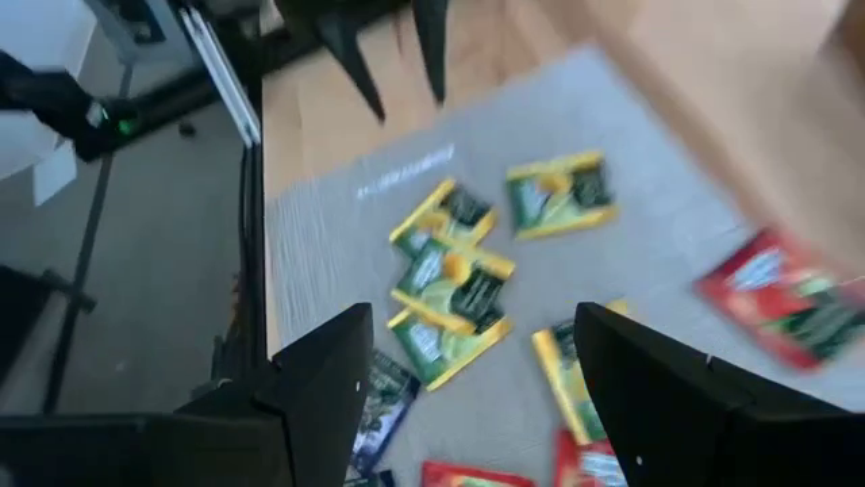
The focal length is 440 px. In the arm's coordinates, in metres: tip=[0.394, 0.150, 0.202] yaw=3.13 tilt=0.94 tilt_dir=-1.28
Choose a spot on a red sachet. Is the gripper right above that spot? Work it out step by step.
Red sachet: at (587, 464)
Going straight down, the gripper lands at: (576, 421)
Error right in the picture ≈ 0.002 m
Error up in the picture ≈ -0.024 m
Picture right, in the arm's axes = (cos(yaw), sin(yaw)) = (cos(3.13), sin(3.13)) = (-1.000, 0.012)
Picture up, in the arm's axes = (-sin(yaw), cos(yaw)) = (-0.012, -1.000)
Move = error right × picture right + error up × picture up = 0.002 × (-1.000, 0.012) + (-0.024) × (-0.012, -1.000) = (-0.002, 0.024) m
Target = tip + move = (0.394, 0.150) + (-0.002, 0.024) = (0.392, 0.174) m
Length of the move = √((-0.002)² + 0.024²) = 0.024 m
Lined up (within 0.02 m)? 0.024 ≥ 0.02, so no
